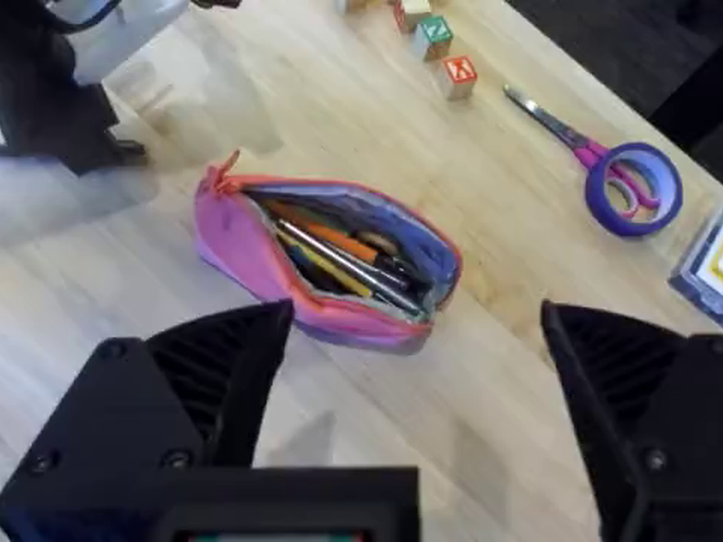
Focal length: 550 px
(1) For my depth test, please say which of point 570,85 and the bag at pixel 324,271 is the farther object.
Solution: Point 570,85, I'd say.
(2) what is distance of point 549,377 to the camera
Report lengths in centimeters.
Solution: Looks like 50cm.
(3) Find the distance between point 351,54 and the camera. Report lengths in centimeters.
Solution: The depth is 58cm.
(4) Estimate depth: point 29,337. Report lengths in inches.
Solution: Around 18in.
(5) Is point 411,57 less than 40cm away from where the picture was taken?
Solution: Nope
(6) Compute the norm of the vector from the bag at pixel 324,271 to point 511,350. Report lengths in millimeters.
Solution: approx 187mm
